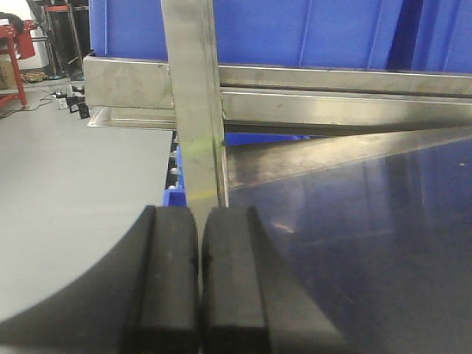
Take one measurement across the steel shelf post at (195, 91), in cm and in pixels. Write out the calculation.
Real span ≈ 6.0 cm
Edges: (173, 94), (219, 88)
Span in the image = √((219 - 173)² + (94 - 88)²) = 46 px
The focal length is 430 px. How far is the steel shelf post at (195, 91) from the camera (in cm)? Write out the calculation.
Distance = focal length × real span / span in the image = 430 × 6.0 / 46 = 56.1 cm
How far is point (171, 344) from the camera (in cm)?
7.3
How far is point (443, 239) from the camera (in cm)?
34.0
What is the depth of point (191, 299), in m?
0.081
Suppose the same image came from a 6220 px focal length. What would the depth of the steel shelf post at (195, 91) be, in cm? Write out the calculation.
Distance = focal length × real span / span in the image = 6220 × 6.0 / 46 = 811.3 cm
